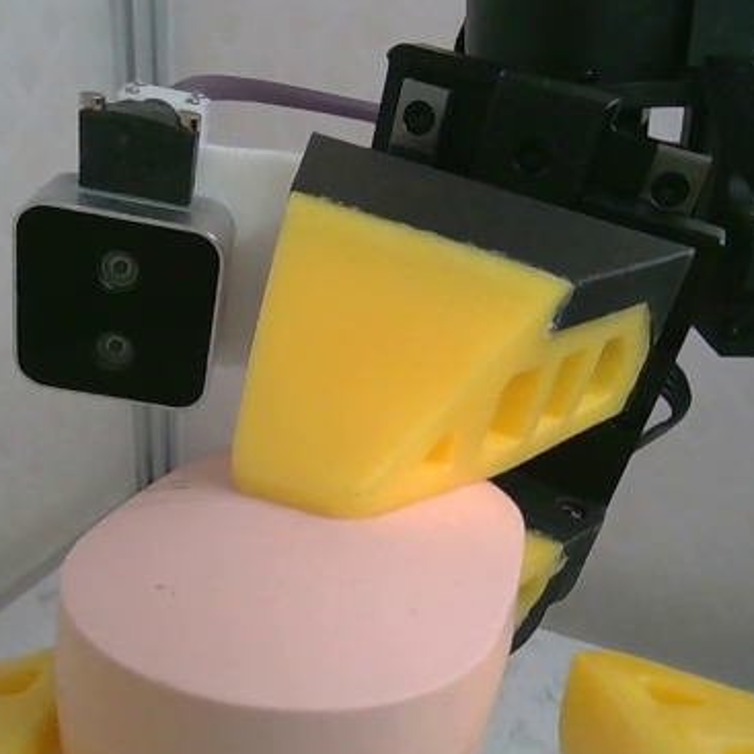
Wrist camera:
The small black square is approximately 4 centimeters in width.
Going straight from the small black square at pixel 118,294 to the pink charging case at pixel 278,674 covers 12 centimeters.
